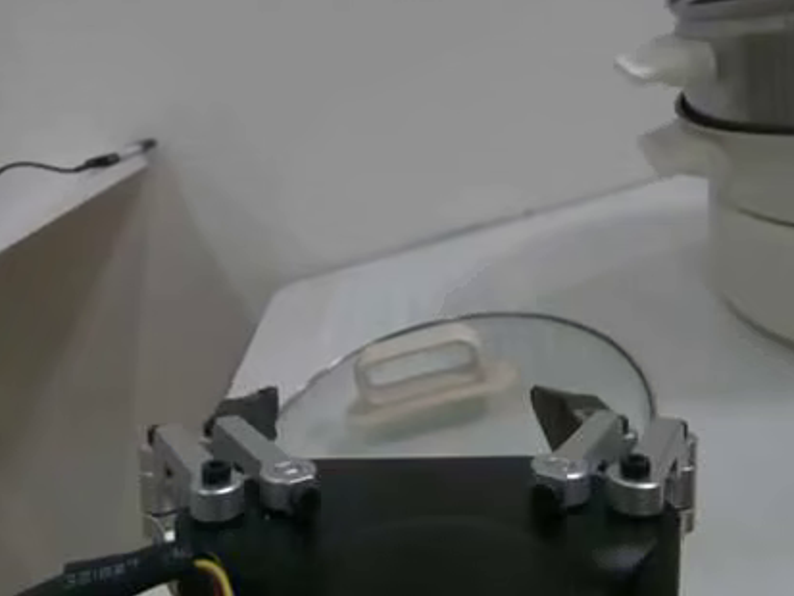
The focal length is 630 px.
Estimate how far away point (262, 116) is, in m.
0.74
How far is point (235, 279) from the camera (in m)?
0.81
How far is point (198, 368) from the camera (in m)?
0.86
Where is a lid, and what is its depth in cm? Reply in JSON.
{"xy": [425, 395], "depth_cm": 42.6}
